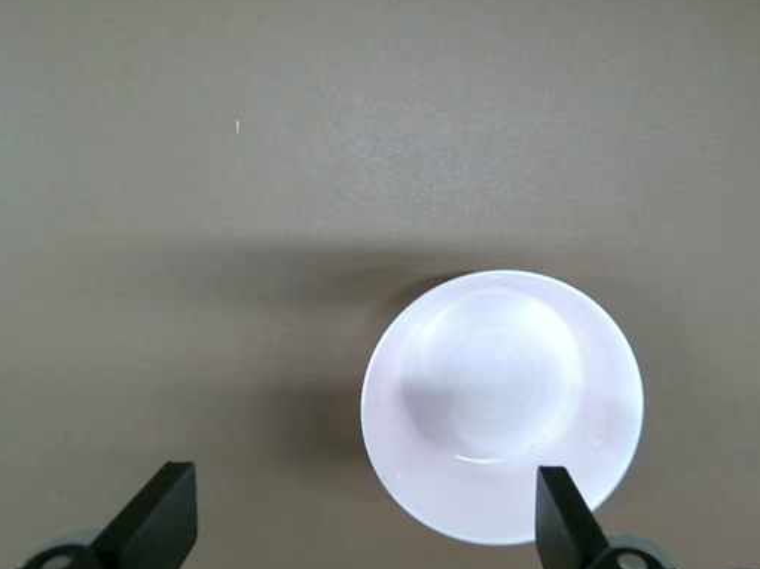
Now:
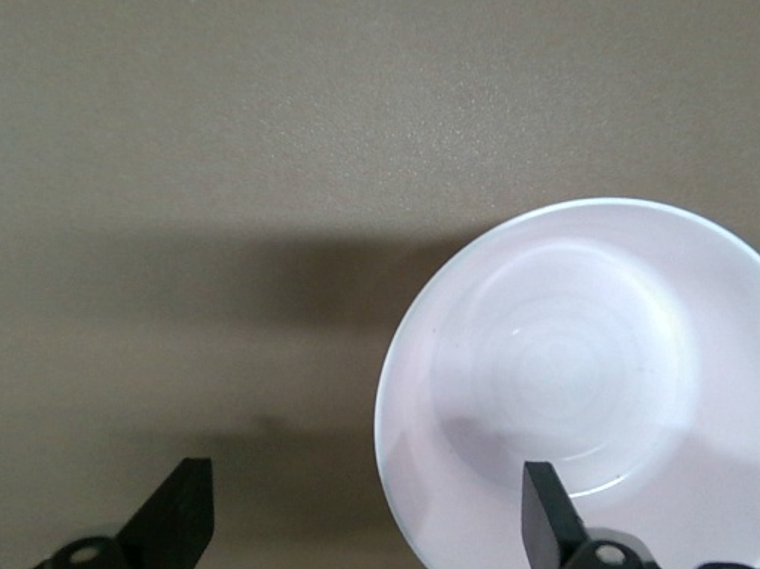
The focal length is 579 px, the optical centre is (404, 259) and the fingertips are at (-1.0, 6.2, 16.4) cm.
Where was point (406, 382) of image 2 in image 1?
[384, 381]
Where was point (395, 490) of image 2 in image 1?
[374, 450]
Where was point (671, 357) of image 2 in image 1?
[566, 365]
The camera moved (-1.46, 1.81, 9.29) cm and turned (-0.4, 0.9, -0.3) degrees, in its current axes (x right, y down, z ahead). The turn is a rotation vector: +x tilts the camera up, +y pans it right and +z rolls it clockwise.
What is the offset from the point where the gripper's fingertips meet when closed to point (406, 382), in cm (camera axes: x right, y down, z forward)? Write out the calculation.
Same point in image 1: (384, 381)
Lens distortion: small
Without the rotation = (384, 381) rotated by (0.4, -0.9, 0.3) degrees = (374, 377)
Disparity in x = 374 - 406 = -32 px
Pixels from centre = 374 - 404 = -30 px
Depth = (focal length · move right - pixels from centre · move ahead) / disparity = (579 · (-1.46) - (-30) · 9.29) / (-32) = (-845.34 - (-278.7)) / (-32) = -566.64 / (-32) = 17.7 cm
Right of the camera = (x - centre x) · depth / focal length = (406 - 404) · 17.7 / 579 = 0.1 cm
Down from the camera = (y - centre y) · depth / focal length = (382 - 259) · 17.7 / 579 = 3.8 cm
From the fingertips = (right, down, depth) - fingertips = (0.1, 3.8, 17.7) - (-1.0, 6.2, 16.4) = (1.1, -2.4, 1.3) cm
Between the fingers? no
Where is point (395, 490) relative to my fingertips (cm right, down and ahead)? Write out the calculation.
Same point in image 1: (374, 450)
Lens distortion: small
Without the rotation = (374, 450) rotated by (0.4, -0.9, 0.3) degrees = (364, 446)
Disparity in y = 446 - 490 = -44 px
Pixels from centre = 446 - 259 = 187 px
Depth = (focal length · move down - pixels from centre · move ahead) / disparity = (579 · 1.81 - 187 · 9.29) / (-44) = (1047.99 - 1737.23) / (-44) = -689.24 / (-44) = 15.7 cm
Right of the camera = (x - centre x) · depth / focal length = (395 - 404) · 15.7 / 579 = -0.2 cm
Down from the camera = (y - centre y) · depth / focal length = (490 - 259) · 15.7 / 579 = 6.3 cm
From the fingertips = (right, down, depth) - fingertips = (-0.2, 6.3, 15.7) - (-1.0, 6.2, 16.4) = (0.8, 0.1, -0.7) cm
Between the fingers? yes
